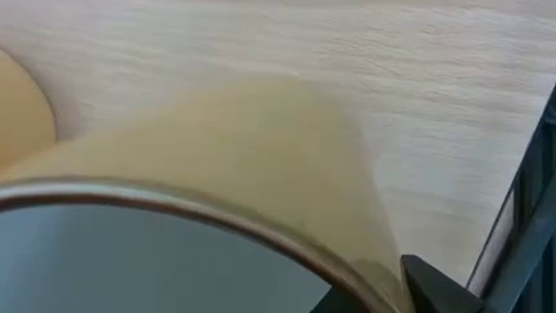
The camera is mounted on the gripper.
From the camera's perspective on the wrist, up or down to point at the black frame rail near x=555, y=146? Answer: up
How far is the black frame rail near x=555, y=146 beyond where the jaws currently end, along the gripper axis in mm? No need to be exact. Leave out the unit. Answer: 47
The black frame rail near x=555, y=146: left or right of the hand? Answer: right
